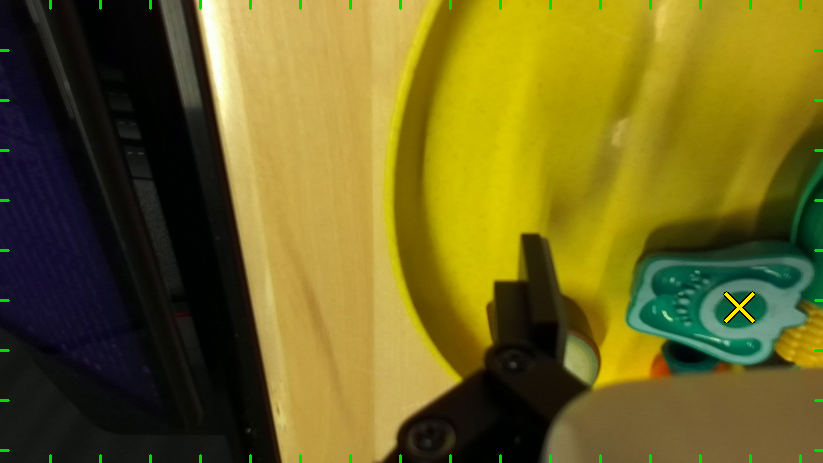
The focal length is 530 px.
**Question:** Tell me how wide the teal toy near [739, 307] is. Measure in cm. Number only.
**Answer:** 5.5

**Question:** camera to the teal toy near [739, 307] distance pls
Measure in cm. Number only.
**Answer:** 18.3

